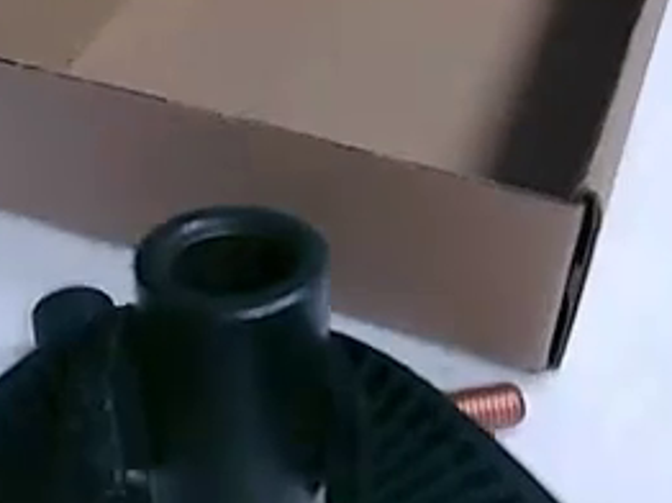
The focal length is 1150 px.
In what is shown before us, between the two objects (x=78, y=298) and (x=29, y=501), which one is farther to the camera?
(x=78, y=298)

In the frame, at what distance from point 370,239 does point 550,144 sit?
0.075 metres

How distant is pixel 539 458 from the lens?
243 mm

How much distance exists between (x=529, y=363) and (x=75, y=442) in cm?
15.9

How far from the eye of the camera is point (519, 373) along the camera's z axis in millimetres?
258

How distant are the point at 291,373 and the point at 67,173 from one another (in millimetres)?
157

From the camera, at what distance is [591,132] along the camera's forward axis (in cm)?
30.9

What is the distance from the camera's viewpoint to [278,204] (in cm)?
25.7

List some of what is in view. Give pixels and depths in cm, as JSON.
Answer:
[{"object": "black sleeve", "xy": [234, 363], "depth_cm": 12.0}]

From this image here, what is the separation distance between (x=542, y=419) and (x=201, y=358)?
14.4 centimetres

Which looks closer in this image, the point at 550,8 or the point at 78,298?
the point at 78,298

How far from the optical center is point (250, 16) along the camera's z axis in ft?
1.124

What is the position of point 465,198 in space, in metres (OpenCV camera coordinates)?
(0.026, -0.011, 0.235)

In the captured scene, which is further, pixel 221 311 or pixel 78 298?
pixel 78 298

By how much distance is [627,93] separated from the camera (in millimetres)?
242

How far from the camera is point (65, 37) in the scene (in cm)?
31.5

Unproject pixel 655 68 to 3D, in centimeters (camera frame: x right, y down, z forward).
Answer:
(9.1, -5.2, 33.3)

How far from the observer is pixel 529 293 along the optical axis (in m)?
0.245
